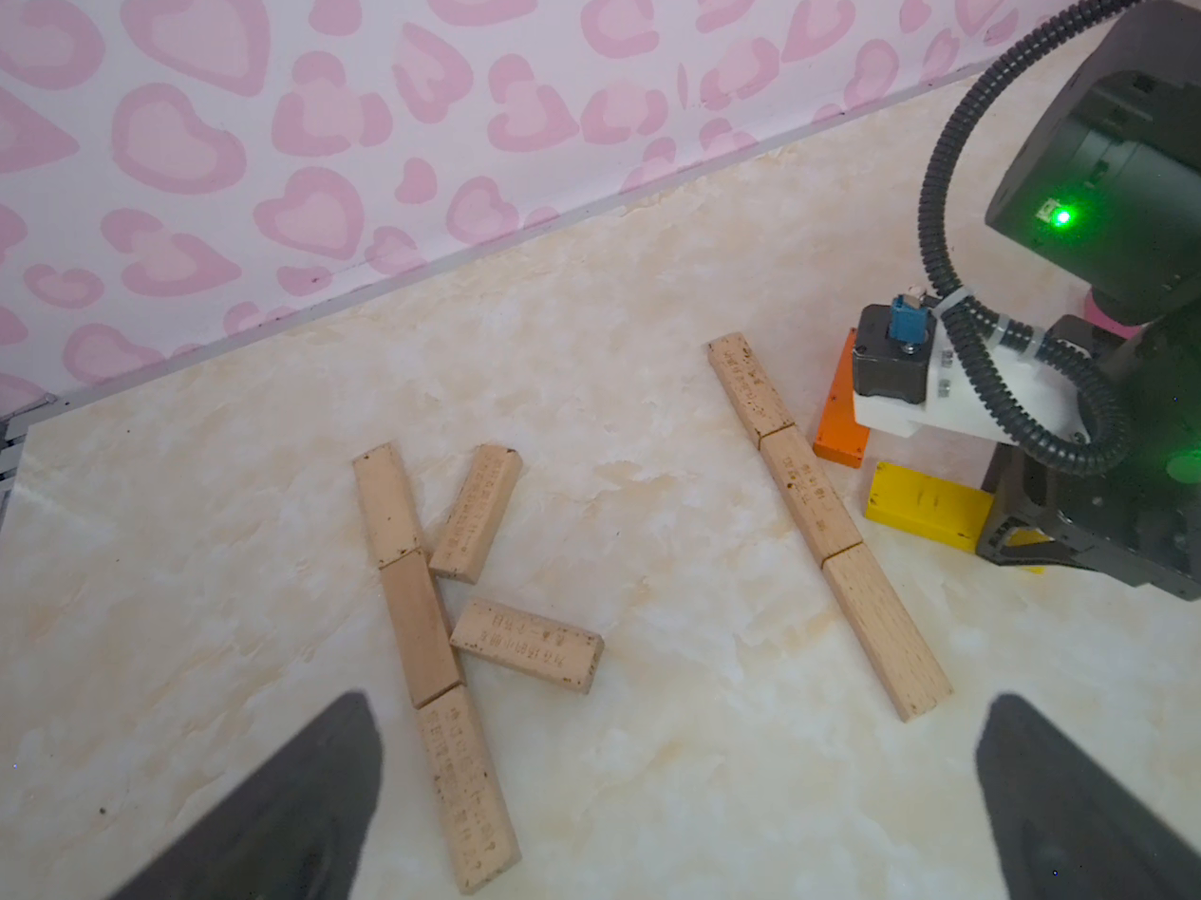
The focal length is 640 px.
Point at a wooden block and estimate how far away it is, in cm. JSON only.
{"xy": [535, 646], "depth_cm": 32.0}
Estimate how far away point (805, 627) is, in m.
0.328
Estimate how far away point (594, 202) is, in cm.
56.5
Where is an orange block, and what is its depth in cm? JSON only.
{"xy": [839, 444], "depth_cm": 37.1}
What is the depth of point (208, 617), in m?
0.362
